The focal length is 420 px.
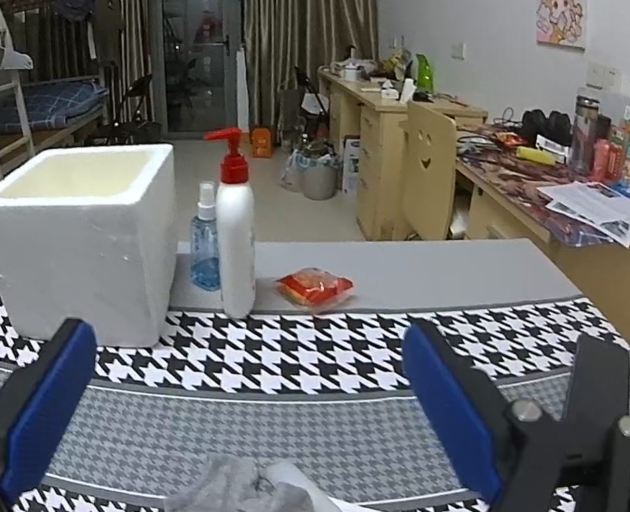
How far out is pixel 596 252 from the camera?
0.683m

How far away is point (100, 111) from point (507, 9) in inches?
124.36

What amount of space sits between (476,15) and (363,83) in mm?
902

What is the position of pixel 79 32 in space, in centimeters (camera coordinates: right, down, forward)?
(-209.9, -201.3, 297.3)

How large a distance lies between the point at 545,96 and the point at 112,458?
66.56 inches

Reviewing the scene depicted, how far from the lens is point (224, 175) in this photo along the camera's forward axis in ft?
1.284

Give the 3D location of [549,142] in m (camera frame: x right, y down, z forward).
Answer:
(0.729, -0.314, 1.106)

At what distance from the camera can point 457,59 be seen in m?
2.050

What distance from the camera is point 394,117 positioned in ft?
5.827

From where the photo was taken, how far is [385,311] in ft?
1.546

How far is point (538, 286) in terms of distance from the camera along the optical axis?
1.712 feet

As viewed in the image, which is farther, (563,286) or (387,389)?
(563,286)

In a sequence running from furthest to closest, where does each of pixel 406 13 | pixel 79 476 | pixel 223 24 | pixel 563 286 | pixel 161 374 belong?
pixel 223 24
pixel 406 13
pixel 563 286
pixel 161 374
pixel 79 476

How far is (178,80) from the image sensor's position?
11.697 feet

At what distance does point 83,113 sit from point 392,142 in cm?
248.0

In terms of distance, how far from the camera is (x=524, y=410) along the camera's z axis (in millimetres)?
78

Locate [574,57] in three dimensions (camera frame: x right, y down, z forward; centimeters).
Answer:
(94.3, -64.1, 114.5)

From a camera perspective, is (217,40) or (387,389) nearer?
(387,389)

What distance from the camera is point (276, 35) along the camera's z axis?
10.878 feet

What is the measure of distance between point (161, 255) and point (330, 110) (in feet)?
9.209

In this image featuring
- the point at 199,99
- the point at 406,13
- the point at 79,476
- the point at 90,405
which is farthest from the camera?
the point at 199,99

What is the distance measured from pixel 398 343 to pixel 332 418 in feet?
0.395

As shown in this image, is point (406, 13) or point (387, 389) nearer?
point (387, 389)
